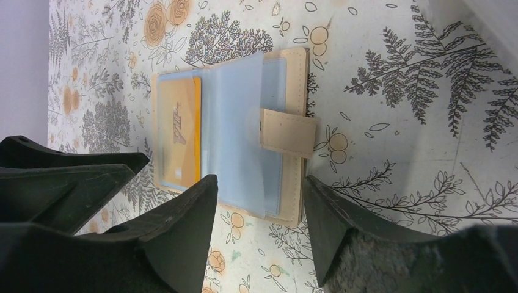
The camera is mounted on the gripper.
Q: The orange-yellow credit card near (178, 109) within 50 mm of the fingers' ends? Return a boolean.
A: false
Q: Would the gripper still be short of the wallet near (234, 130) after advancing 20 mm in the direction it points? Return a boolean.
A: true
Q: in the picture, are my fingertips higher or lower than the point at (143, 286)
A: In the picture, the fingertips appear higher than the point at (143, 286).
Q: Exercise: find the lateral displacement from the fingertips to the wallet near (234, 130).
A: Should be 17 mm to the left.
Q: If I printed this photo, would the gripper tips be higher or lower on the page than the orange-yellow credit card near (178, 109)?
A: The gripper tips are lower in the photo.
